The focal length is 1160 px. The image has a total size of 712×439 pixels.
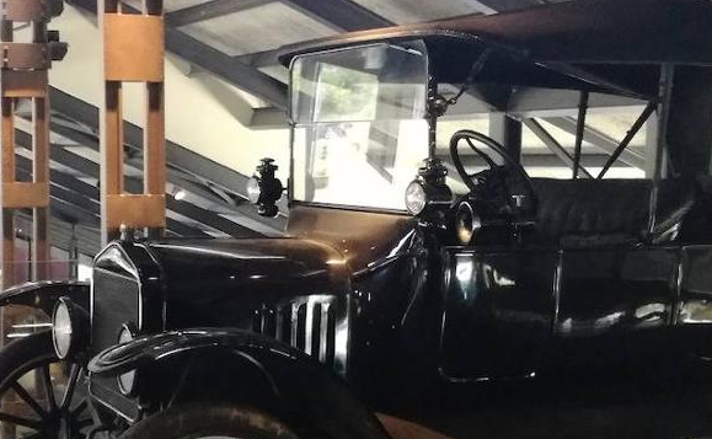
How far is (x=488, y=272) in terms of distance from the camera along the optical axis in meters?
3.78

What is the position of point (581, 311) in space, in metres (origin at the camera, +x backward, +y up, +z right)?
(-3.96, -0.31, 0.74)

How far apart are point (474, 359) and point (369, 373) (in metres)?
0.35

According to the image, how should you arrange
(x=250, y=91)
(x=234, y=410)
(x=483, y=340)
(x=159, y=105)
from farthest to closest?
1. (x=250, y=91)
2. (x=159, y=105)
3. (x=483, y=340)
4. (x=234, y=410)

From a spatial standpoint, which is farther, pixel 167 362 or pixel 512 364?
pixel 512 364

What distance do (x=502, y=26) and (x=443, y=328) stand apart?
0.96 m

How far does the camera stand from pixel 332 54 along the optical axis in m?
4.16

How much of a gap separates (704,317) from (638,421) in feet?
1.38

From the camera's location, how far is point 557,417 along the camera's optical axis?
3.99 meters

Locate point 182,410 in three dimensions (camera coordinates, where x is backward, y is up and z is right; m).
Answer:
(-3.09, -0.51, -0.47)

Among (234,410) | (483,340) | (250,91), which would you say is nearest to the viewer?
(234,410)

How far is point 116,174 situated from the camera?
227 inches

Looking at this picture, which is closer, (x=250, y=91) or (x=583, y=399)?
(x=583, y=399)

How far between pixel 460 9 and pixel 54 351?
3.00 meters

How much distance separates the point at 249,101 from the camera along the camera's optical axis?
29.8 feet

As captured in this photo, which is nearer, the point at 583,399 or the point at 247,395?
the point at 247,395

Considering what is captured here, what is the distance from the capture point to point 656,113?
4.13 metres

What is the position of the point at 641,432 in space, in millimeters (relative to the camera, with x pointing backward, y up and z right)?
(-4138, -737, 975)

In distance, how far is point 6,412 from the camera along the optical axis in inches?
169

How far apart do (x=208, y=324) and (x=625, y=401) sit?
151cm

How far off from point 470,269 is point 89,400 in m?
1.31

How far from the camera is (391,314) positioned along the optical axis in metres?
3.74

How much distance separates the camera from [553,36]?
3728 millimetres
